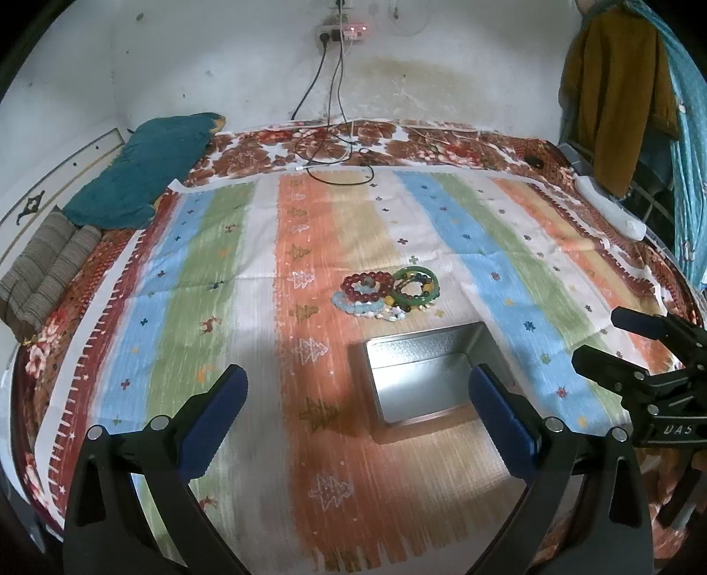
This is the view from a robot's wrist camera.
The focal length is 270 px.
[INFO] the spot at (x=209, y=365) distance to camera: 29.4 centimetres.
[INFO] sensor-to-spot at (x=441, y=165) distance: 79.3 centimetres.
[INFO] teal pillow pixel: (x=142, y=173)
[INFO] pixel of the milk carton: Not in this picture.
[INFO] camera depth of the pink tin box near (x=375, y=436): Not found.
